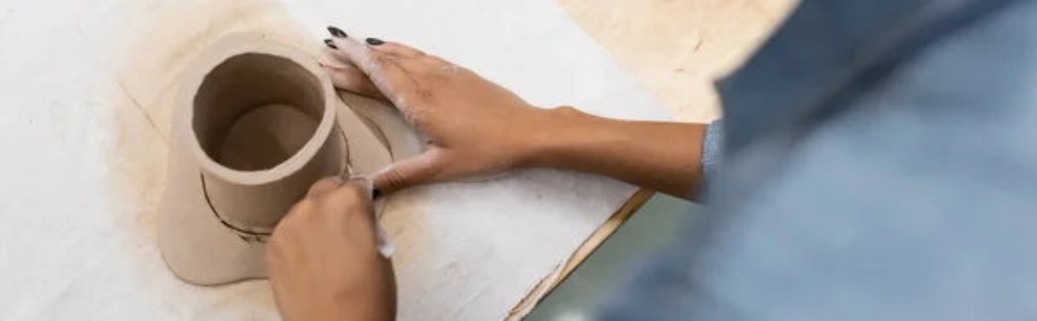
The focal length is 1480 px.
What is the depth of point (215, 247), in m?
1.123
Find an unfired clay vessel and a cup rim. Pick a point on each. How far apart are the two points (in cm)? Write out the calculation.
Unfired clay vessel: pixel (260, 152), depth: about 109.9 cm
Cup rim: pixel (258, 49), depth: about 100.8 cm
Gap across the image: about 7.1 cm
Depth gap = 109.9 - 100.8 = 9.1 cm
Straight-line distance = sqrt(gap across the image^2 + depth gap^2) = sqrt(7.1^2 + 9.1^2) = 11.5 cm
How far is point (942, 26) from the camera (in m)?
0.645
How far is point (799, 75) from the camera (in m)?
0.682
